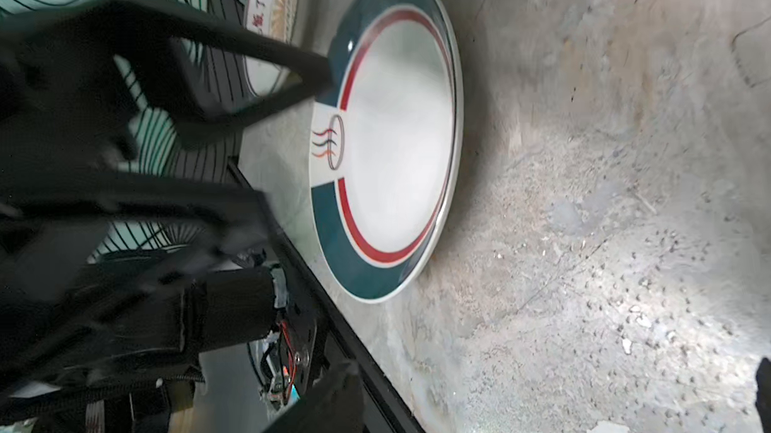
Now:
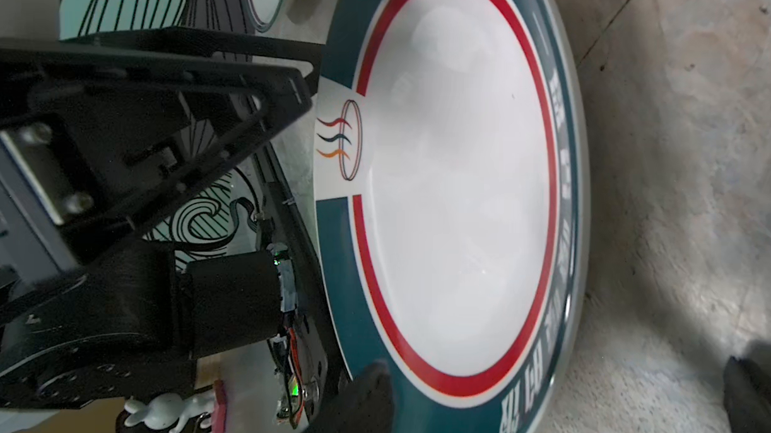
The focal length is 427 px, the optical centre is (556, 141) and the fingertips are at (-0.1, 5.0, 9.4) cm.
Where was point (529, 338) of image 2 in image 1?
[440, 200]
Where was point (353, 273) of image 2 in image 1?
[339, 228]
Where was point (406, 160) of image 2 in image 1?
[376, 135]
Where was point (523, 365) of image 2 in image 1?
[436, 216]
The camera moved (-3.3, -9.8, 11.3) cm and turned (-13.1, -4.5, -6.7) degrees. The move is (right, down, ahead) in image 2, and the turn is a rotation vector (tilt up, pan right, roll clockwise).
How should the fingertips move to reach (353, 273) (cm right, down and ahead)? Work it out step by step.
Match in image 1: (339, 228)
Lens distortion: small
Corrected for the turn = (339, 228) rotated by (13.1, 4.5, 6.7) degrees = (380, 105)
Disparity in y = 105 - 273 = -168 px
Pixels from centre = 105 - 141 = -36 px
Depth = (focal length * move down - pixels from centre * move ahead) / disparity = (427 * (-9.8) - (-36) * 11.3) / (-168) = (-4184.6 - (-406.8)) / (-168) = -3777.8 / (-168) = 22.5 cm
Right of the camera ≈ -10.7 cm
Down from the camera ≈ 6.5 cm
From the fingertips = (right, down, depth) - fingertips = (-10.7, 6.5, 22.5) - (-0.1, 5.0, 9.4) = (-10.6, 1.5, 13.1) cm
Is that point where the fingertips would close? no
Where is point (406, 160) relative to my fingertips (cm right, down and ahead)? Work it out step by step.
Match in image 1: (376, 135)
Lens distortion: small
Corrected for the turn = (376, 135) rotated by (13.1, 4.5, 6.7) degrees = (417, 18)
Disparity in y = 18 - 160 = -142 px
Pixels from centre = 18 - 141 = -123 px
Depth = (focal length * move down - pixels from centre * move ahead) / disparity = (427 * (-9.8) - (-123) * 11.3) / (-142) = (-4184.6 - (-1389.9)) / (-142) = -2794.7 / (-142) = 19.7 cm
Right of the camera = (x - centre x) * depth / focal length = (406 - 556) * 19.7 / 427 = -6.9 cm
Down from the camera = (y - centre y) * depth / focal length = (160 - 141) * 19.7 / 427 = 0.9 cm
From the fingertips = (right, down, depth) - fingertips = (-6.9, 0.9, 19.7) - (-0.1, 5.0, 9.4) = (-6.8, -4.1, 10.3) cm
Is that point where the fingertips would close? no
